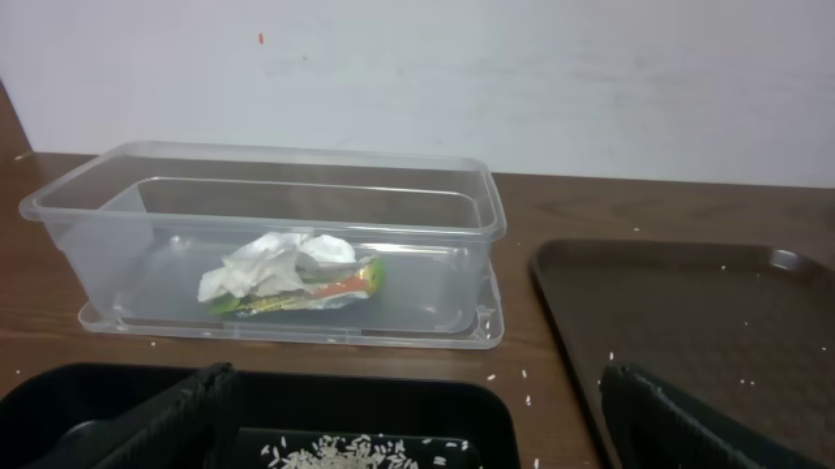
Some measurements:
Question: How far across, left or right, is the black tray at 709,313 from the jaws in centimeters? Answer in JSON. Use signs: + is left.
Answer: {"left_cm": -25.1}

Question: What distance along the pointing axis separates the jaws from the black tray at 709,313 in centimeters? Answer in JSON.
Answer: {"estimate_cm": 22.8}

